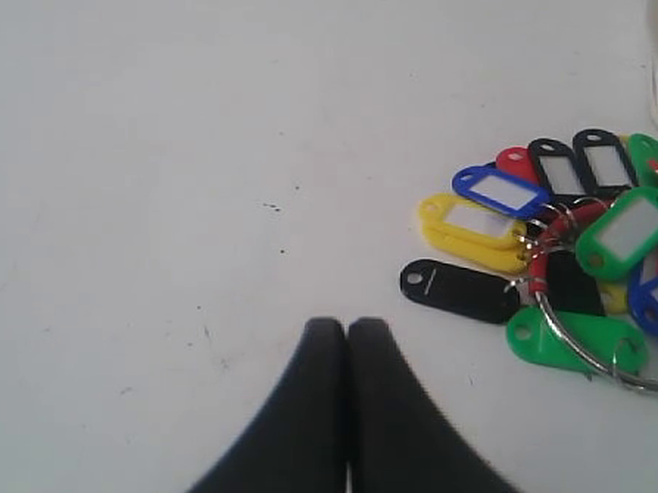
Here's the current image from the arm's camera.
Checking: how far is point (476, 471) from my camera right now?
Approx. 7.7 centimetres
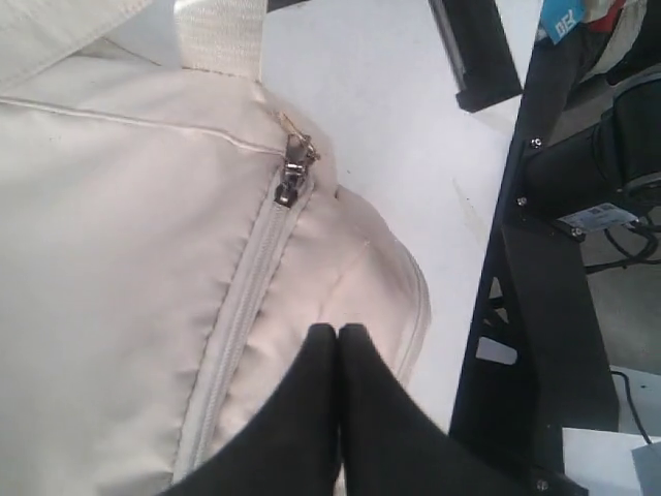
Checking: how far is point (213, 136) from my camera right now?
Approx. 31.0 centimetres
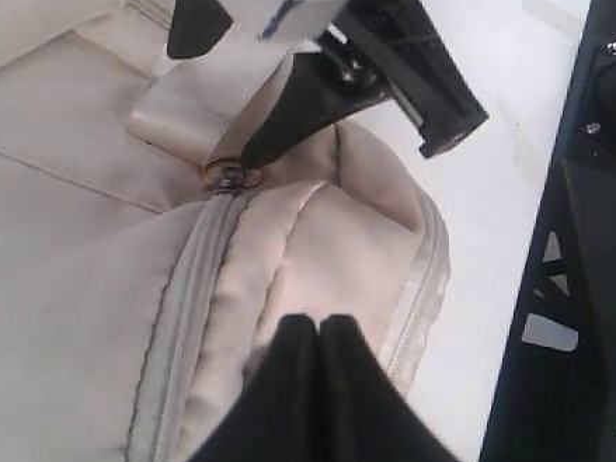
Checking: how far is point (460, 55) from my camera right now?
Approx. 45.5 centimetres
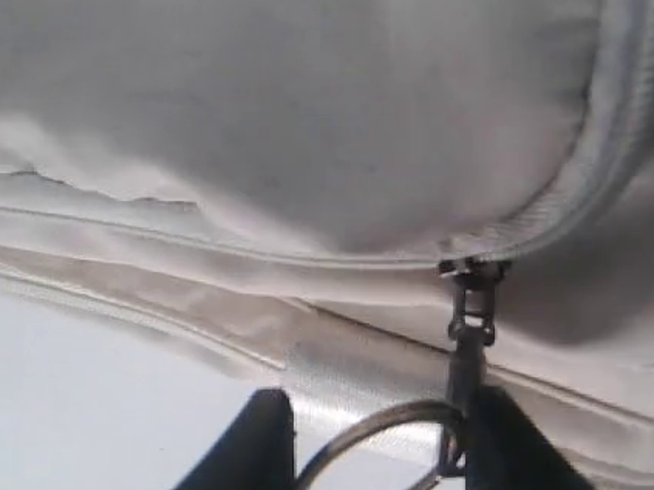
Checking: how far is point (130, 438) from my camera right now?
Approx. 43.9 centimetres
